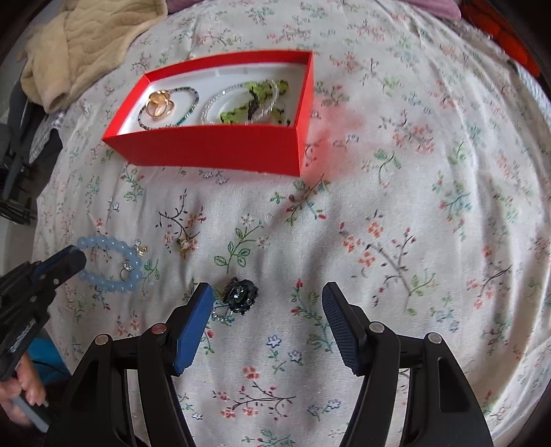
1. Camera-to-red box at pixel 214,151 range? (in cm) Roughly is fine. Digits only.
14
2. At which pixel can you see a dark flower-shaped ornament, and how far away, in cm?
241,295, 14 centimetres
